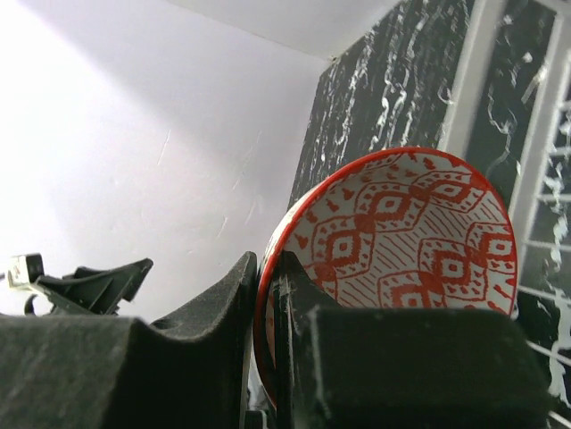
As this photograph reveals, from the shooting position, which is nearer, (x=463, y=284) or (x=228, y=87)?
(x=463, y=284)

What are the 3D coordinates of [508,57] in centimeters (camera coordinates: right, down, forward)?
(19.2, -13.8, 30.0)

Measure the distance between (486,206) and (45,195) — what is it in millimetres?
889

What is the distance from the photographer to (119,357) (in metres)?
0.033

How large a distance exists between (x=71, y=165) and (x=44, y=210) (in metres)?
0.119

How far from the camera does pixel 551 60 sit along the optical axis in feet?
0.849

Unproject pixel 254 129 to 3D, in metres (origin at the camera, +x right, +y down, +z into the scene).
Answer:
(-0.078, -0.218, 0.867)

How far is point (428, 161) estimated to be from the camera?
0.148 m

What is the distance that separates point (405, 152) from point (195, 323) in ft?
0.358

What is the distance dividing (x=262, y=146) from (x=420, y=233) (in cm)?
73.2

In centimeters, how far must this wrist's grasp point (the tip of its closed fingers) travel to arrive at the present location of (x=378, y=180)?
6.2

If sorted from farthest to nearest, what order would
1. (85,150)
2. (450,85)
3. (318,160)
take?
(85,150) > (318,160) > (450,85)

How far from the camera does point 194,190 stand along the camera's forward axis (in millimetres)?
856

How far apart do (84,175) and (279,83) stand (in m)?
0.508

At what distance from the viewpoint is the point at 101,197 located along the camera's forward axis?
2.654 feet

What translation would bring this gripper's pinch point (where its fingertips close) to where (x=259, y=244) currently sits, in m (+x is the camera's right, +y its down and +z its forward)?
(-0.062, 0.052, 0.762)

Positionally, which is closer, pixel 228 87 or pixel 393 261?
pixel 393 261

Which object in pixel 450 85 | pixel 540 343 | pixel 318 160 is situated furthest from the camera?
pixel 318 160

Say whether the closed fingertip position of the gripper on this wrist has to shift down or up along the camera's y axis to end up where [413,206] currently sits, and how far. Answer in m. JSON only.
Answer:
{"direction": "up", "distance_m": 0.023}

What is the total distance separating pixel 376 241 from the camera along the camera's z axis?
0.181 meters

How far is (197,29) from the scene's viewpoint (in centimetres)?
80.5

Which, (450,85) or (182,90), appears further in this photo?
(182,90)

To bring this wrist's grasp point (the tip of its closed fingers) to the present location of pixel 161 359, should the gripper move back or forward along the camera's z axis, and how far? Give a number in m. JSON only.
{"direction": "back", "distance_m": 0.105}

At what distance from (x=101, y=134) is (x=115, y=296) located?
47.0 centimetres

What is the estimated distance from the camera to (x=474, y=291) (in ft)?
0.581

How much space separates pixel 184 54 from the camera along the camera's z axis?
80.6 centimetres

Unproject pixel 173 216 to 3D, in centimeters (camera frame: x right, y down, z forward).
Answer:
(-27.4, -0.2, 85.3)
